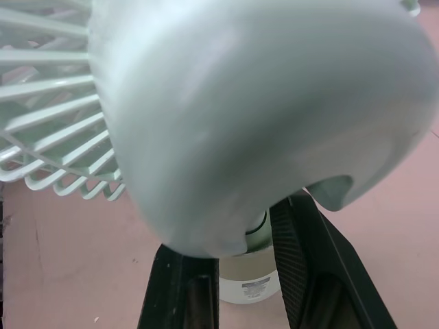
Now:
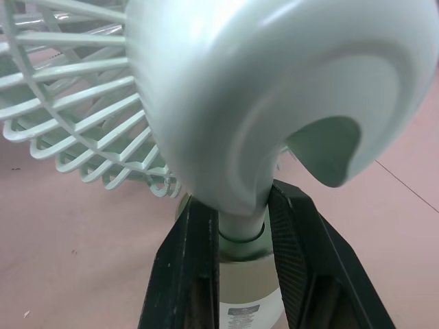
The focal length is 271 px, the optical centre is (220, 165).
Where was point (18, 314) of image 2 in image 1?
[91, 319]
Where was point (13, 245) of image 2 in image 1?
[83, 250]
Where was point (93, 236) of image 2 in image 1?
[154, 246]
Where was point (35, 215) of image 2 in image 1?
[100, 220]
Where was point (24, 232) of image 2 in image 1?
[92, 236]
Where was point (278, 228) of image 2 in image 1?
on the gripper
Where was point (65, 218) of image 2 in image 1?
[127, 225]
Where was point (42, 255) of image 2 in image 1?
[109, 262]
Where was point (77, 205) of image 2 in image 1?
[137, 211]
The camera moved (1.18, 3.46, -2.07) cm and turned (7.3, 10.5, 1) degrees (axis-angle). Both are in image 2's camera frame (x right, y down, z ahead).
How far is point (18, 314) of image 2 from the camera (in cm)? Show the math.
Match in image 1: (91, 319)
Lens distortion: small
Without the rotation = (91, 319) rotated by (-7.3, -10.5, -1) degrees = (10, 395)
Parallax in y = 395 − 314 = 81 px
Pixels from centre = 395 − 165 = 230 px
Depth = (focal length × move down − pixels from centre × move ahead) / parallax = (271 × 3.46 − 230 × (-2.07)) / 81 = (937.66 − (-476.1)) / 81 = 1413.76 / 81 = 17.5 cm
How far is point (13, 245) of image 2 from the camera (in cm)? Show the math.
Match in image 1: (83, 250)
Lens distortion: small
Without the rotation = (83, 250) rotated by (-7.3, -10.5, -1) degrees = (5, 307)
Parallax in y = 307 − 245 = 62 px
Pixels from centre = 307 − 165 = 142 px
Depth = (focal length × move down − pixels from centre × move ahead) / parallax = (271 × 3.46 − 142 × (-2.07)) / 62 = (937.66 − (-293.94)) / 62 = 1231.6 / 62 = 19.9 cm
